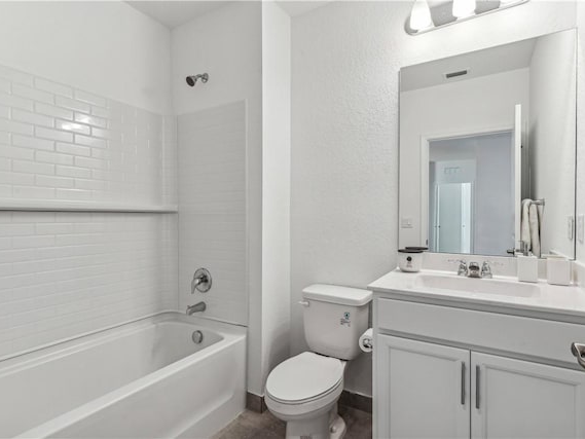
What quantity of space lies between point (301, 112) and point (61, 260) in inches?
66.4

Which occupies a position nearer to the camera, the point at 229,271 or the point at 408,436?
the point at 408,436

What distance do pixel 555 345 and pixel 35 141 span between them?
2.48 meters

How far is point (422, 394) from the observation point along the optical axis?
55.0 inches

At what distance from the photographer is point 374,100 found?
201cm

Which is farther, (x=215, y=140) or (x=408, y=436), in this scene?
(x=215, y=140)

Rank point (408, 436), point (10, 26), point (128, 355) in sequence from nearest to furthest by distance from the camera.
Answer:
point (408, 436) < point (10, 26) < point (128, 355)

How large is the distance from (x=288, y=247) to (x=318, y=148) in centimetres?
70

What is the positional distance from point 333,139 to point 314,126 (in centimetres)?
17

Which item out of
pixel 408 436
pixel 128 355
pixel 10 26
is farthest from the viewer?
pixel 128 355

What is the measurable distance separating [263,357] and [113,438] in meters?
0.89

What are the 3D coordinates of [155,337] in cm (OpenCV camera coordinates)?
(-92, 80, 229)

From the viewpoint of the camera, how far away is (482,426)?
4.18 ft

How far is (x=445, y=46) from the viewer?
1816mm

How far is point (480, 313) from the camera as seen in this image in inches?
50.4

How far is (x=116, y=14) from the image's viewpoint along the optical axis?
216 cm

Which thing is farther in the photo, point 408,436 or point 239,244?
point 239,244

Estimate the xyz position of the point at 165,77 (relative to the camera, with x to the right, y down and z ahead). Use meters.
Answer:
(-0.93, -1.04, 2.49)

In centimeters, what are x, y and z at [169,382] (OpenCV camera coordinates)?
(-58, 77, 161)

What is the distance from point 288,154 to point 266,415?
5.43ft

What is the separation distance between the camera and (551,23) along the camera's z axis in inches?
61.9

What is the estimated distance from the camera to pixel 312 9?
2229mm

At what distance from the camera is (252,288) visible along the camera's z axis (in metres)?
2.12
